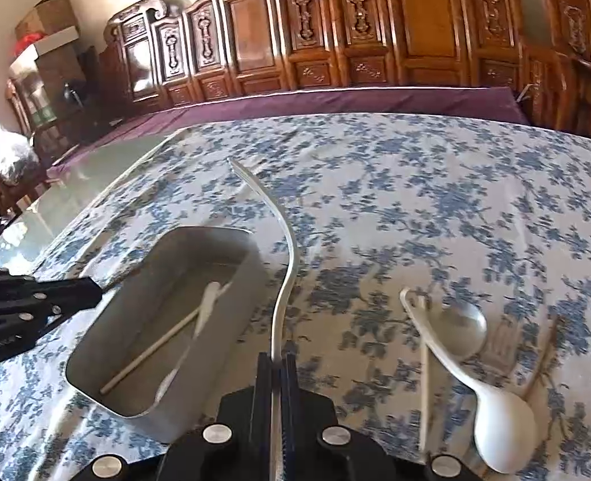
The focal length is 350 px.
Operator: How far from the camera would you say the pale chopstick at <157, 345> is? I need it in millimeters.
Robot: about 320 mm
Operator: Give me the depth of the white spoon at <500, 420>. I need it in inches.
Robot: about 7.1 in
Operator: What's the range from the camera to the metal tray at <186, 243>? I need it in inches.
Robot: about 15.3 in
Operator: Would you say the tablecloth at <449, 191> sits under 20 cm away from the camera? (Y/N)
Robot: N
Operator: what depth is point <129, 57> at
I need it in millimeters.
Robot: about 1617 mm
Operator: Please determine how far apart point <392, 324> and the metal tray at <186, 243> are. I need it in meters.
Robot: about 0.240 m
